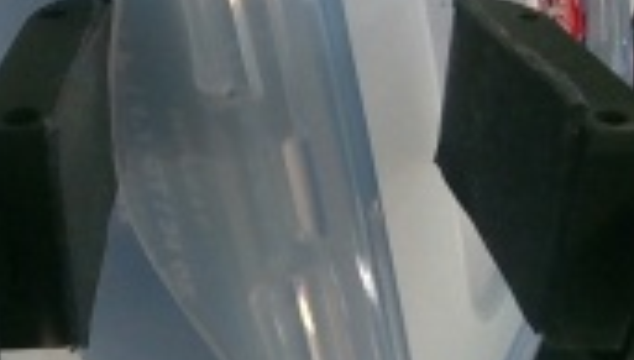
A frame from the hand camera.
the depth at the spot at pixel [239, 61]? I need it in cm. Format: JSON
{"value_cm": 9.3}
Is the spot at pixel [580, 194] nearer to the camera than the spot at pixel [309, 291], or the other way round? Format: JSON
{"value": "spot at pixel [580, 194]"}
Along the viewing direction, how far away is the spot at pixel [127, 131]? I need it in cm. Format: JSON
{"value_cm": 10.8}
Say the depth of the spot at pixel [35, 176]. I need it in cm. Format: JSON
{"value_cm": 7.4}
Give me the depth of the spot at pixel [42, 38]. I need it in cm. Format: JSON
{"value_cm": 8.9}
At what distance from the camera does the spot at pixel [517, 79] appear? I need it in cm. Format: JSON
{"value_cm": 9.2}
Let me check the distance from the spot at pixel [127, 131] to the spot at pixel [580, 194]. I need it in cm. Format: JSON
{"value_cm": 5.8}
